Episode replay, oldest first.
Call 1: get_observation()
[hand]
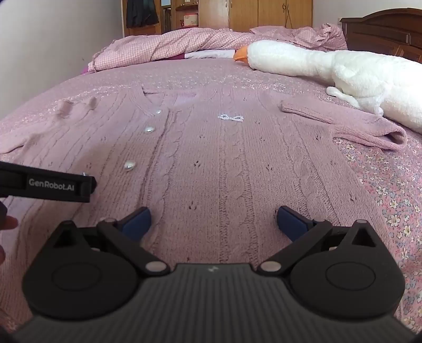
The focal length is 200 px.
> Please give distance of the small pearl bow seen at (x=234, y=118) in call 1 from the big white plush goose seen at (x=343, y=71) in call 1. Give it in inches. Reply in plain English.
Straight-line distance, the small pearl bow seen at (x=234, y=118) in call 1 to the big white plush goose seen at (x=343, y=71) in call 1: 13.6 in.
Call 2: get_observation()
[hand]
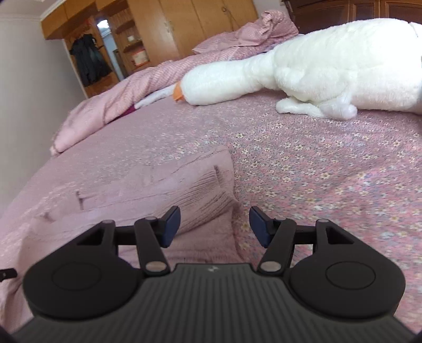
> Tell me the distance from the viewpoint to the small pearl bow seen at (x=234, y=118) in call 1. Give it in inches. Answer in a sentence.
Relative to the camera, the small pearl bow seen at (x=234, y=118) in call 1 sits at a depth of 10.8 in.
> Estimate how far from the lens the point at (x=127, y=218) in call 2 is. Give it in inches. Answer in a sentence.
The point at (x=127, y=218) in call 2 has a depth from the camera of 9.7 in.
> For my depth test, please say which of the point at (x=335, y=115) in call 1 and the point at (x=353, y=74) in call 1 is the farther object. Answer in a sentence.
Depth comparison of the point at (x=335, y=115) in call 1 and the point at (x=353, y=74) in call 1: the farther is the point at (x=353, y=74) in call 1.
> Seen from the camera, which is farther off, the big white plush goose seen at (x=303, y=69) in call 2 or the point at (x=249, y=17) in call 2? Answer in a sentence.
Out of the big white plush goose seen at (x=303, y=69) in call 2 and the point at (x=249, y=17) in call 2, the one further from the camera is the point at (x=249, y=17) in call 2.
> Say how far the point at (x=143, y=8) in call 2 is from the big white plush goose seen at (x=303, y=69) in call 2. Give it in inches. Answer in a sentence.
From the point at (x=143, y=8) in call 2 to the big white plush goose seen at (x=303, y=69) in call 2 it is 109.4 in.
